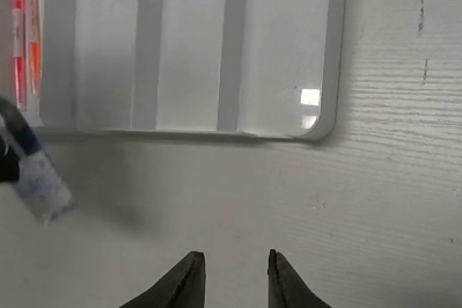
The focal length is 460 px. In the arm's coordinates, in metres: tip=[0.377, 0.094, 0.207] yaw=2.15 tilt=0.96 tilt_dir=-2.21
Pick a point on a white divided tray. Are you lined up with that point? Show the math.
White divided tray: pixel (187, 30)
Going straight down, the gripper lands at: (368, 232)
Gap right in the picture ~ -0.147 m
Gap up in the picture ~ 0.164 m
Picture right, in the arm's axes = (cos(yaw), sin(yaw)) = (cos(2.15), sin(2.15)) = (-0.547, 0.837)
Picture up, in the arm's axes = (-sin(yaw), cos(yaw)) = (-0.837, -0.547)
Move = gap right * picture right + gap up * picture up = -0.147 * (-0.547, 0.837) + 0.164 * (-0.837, -0.547) = (-0.057, -0.213) m
Goal = tip + move = (0.377, 0.094) + (-0.057, -0.213) = (0.320, -0.119) m
Distance to move = sqrt((-0.057)**2 + (-0.213)**2) = 0.220 m
Lined up (within 0.02 m)? 0.220 >= 0.02, so no
